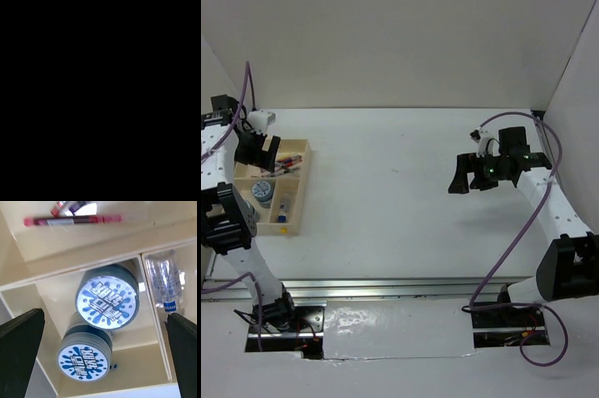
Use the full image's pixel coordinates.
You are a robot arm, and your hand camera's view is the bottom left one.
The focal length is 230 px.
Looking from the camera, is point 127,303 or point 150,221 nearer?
point 127,303

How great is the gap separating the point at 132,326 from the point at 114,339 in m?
0.034

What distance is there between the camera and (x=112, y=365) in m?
0.324

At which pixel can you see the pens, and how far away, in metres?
(73, 219), 0.255 metres

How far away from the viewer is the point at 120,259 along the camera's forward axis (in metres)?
0.203

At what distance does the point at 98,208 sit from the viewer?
0.250 meters

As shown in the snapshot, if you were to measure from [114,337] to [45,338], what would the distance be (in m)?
0.098

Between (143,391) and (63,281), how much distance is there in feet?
0.770

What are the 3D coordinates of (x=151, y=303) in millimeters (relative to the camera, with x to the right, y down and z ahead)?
(54, 4, 226)

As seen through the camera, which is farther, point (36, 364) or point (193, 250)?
point (36, 364)

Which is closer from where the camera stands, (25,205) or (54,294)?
(25,205)

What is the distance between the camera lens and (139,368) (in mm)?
303

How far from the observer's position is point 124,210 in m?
0.247

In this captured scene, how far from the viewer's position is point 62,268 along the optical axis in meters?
0.221

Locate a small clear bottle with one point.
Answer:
(163, 279)

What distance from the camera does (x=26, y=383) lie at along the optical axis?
0.420 feet

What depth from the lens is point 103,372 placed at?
0.275 metres

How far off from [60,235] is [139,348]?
0.630 feet

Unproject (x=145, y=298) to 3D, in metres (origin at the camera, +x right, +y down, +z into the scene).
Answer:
(0.061, -0.001, 0.296)
